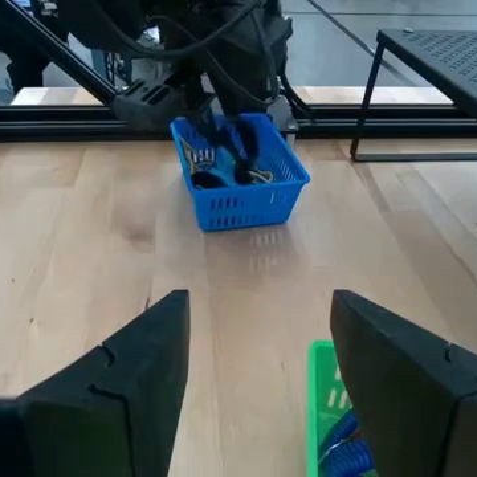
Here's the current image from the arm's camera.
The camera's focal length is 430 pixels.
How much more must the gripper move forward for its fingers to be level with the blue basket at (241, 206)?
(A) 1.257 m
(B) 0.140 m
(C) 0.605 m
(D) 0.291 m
D
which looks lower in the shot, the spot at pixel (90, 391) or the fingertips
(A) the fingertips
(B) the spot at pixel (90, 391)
B
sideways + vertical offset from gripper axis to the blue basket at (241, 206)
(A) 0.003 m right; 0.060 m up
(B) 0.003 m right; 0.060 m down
B
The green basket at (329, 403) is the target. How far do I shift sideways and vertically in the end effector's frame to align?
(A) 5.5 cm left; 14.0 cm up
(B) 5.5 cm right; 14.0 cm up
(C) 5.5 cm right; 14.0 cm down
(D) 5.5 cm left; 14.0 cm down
C
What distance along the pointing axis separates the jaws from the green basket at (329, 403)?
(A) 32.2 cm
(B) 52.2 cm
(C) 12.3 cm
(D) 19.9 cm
C
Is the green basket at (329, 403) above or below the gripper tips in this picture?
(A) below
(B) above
A
